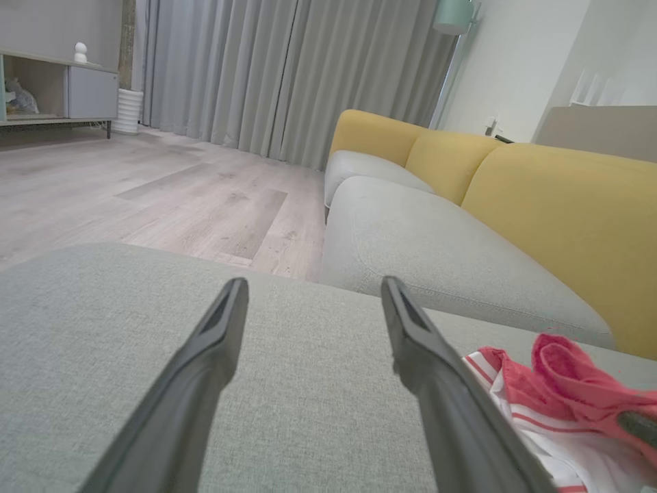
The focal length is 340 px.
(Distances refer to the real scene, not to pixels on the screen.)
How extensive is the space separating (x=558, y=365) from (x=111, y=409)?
30.2 centimetres

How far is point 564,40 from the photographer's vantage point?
5.519 feet

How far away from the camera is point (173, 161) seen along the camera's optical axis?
2.376 meters

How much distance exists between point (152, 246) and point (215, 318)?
1219 millimetres

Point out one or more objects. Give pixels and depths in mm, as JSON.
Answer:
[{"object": "garment", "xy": [558, 390], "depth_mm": 228}]

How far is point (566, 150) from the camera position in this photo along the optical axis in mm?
1160

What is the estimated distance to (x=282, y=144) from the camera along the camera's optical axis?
11.774 ft

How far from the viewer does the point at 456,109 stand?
114.70 inches

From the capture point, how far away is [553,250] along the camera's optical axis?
3.193 ft

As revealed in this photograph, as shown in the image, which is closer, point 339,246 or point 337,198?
point 339,246

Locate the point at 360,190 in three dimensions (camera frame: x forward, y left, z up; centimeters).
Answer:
(123.0, -11.4, 20.2)

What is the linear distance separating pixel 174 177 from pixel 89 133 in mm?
1150

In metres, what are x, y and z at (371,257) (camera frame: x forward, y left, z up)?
(0.659, -0.084, -0.022)

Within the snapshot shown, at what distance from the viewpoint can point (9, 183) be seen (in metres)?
1.310

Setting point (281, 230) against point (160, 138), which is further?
point (160, 138)

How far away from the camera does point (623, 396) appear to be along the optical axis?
0.202 metres

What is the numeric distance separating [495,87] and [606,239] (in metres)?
1.846

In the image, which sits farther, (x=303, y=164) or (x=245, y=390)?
(x=303, y=164)
